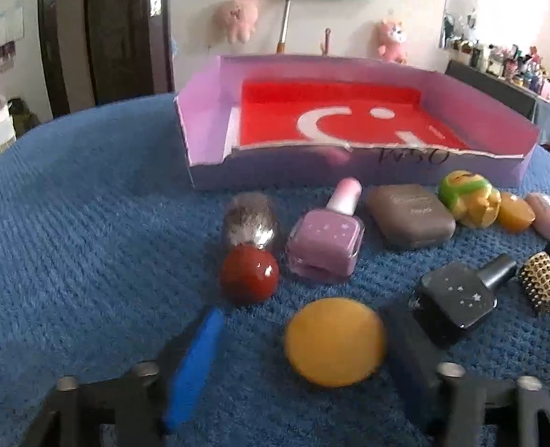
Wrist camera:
What is the depth value of the point at x=346, y=104? Give it in centimetres.
36.7
dist the point at x=403, y=374 to the point at x=212, y=38? Give it in centimetres.
144.5
How far off is the point at x=212, y=38 from whoever took this picture? Give it in centimetres.
114.1
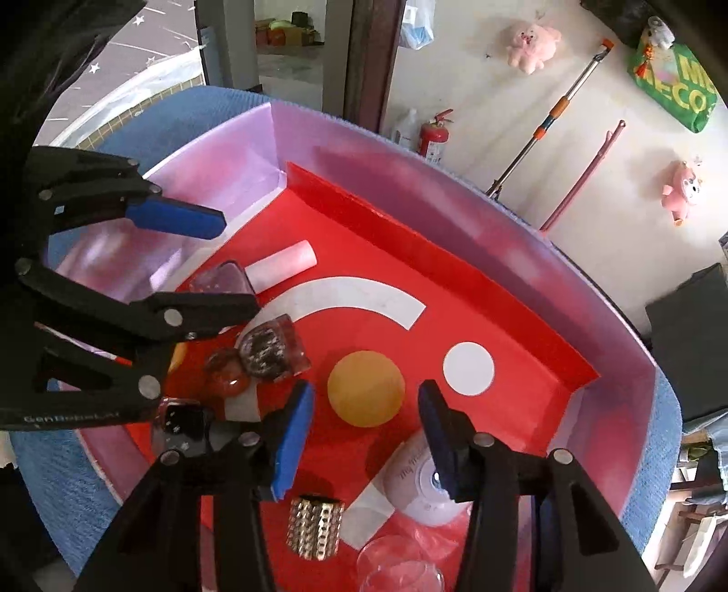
What is the depth value of the point at x=381, y=426? Give it in centimetres.
14.0
dist the point at x=488, y=150 to the point at x=373, y=492? Give it in centimetres.
133.5
How far off is the point at x=499, y=318 from whoever took this picture? Give it in centimetres.
16.2
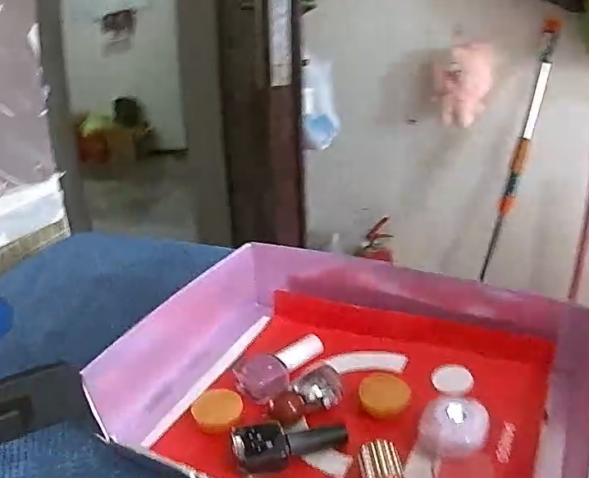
What is the depth value of the point at x=182, y=63? Give it in centimetres.
167.5
dist the point at x=0, y=405 to the point at x=333, y=203? Give it in centimetres.
158.7
How far off is the point at x=0, y=405 from whoever took this picture? Give it in centimetres.
10.0
